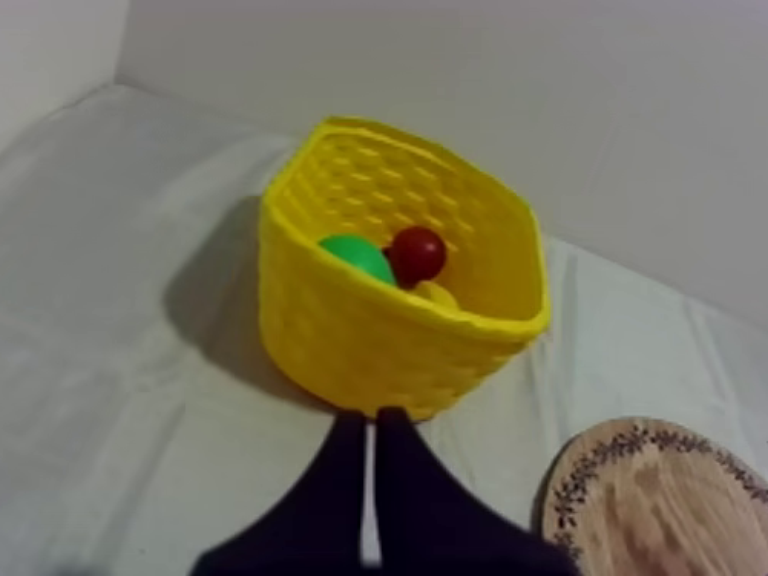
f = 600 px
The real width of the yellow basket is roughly 0.166 m.
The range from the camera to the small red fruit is 0.469 m.
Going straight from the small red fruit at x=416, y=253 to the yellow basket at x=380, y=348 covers 0.158 m.
